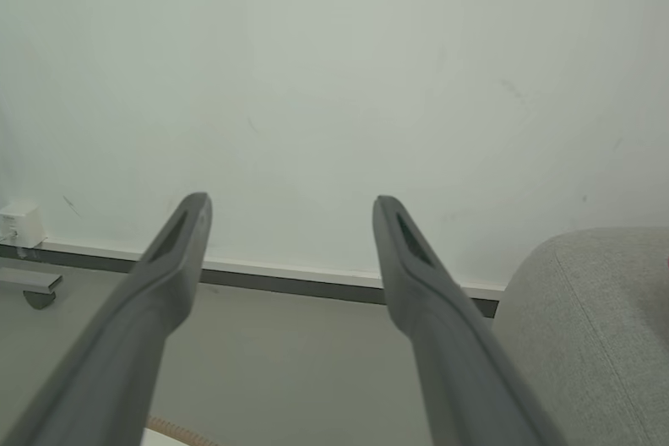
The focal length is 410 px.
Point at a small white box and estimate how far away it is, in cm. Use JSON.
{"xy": [22, 225], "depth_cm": 95.1}
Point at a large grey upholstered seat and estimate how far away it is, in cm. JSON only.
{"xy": [645, 387], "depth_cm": 26.9}
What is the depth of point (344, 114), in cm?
69.5
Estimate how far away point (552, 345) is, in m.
0.355
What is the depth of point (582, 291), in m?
0.363
